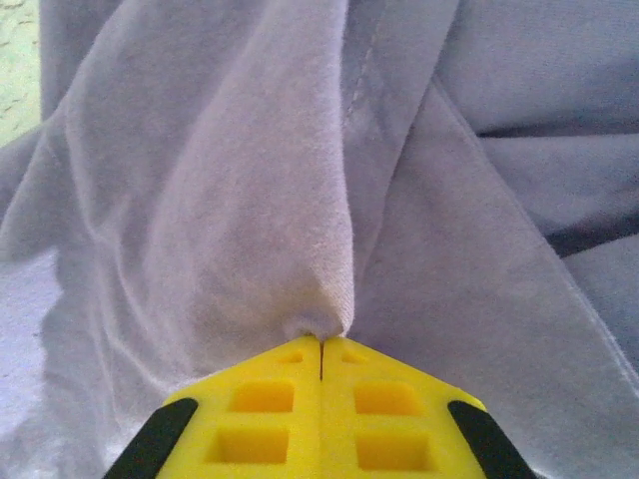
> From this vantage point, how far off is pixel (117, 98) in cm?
10.8 cm
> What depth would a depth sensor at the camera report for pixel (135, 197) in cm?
11.5 cm
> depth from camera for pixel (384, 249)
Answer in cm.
10.5 cm
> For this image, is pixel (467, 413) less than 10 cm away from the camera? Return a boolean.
True
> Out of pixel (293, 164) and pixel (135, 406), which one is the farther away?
Pixel (135, 406)
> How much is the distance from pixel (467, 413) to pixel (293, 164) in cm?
5.9 cm
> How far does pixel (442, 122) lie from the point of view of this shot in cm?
9.7 cm
